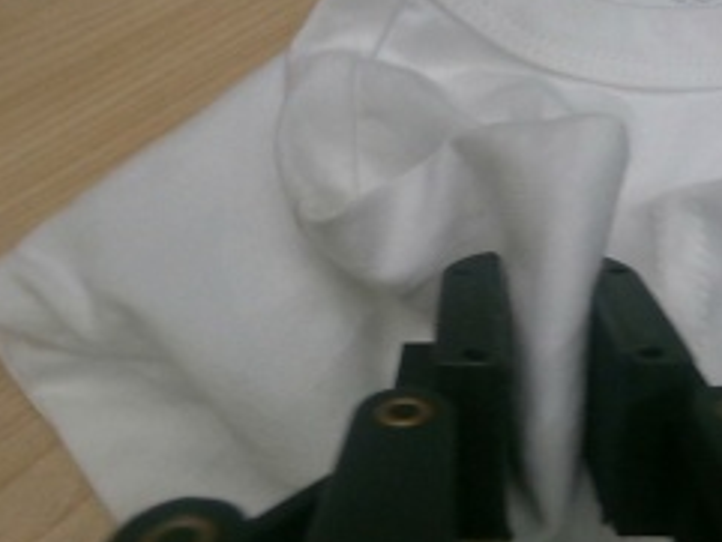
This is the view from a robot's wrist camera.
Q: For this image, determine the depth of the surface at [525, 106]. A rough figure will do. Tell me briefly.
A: The z-distance from the camera to the surface at [525, 106] is 5 inches.
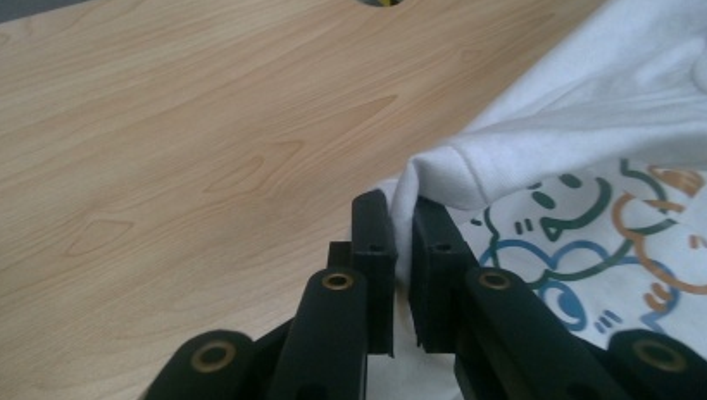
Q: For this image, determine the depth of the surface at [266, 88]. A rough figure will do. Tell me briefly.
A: The z-distance from the camera to the surface at [266, 88] is 9 inches.
